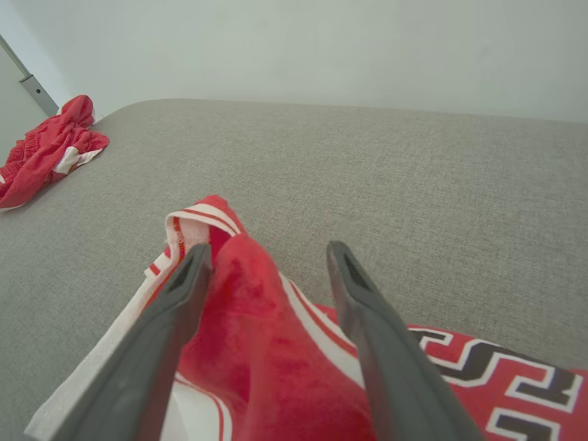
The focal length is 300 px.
more remote of the surface at [533, 173] and the surface at [98, 91] = surface at [98, 91]
nearer to lens (the surface at [21, 291] / the surface at [77, 21]) = surface at [21, 291]
the surface at [429, 218] z-depth (inches) = 8.0
the surface at [397, 60] distance from lens (inches) = 17.6
distance camera to the surface at [261, 92] (inches) = 23.5
real distance the surface at [261, 92] to the surface at [21, 291] (inches) = 19.8
